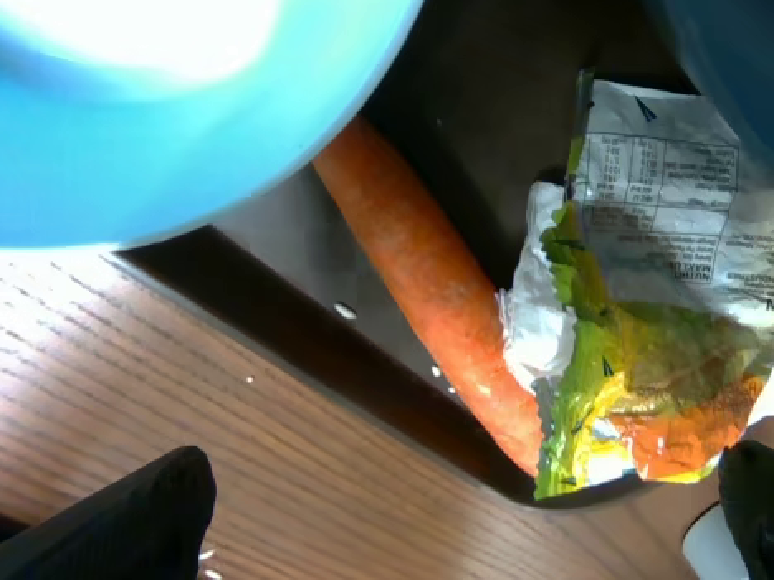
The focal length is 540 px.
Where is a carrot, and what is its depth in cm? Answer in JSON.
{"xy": [439, 285], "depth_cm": 12.4}
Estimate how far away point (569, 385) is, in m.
0.110
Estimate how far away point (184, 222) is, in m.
0.078
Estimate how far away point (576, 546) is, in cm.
24.4
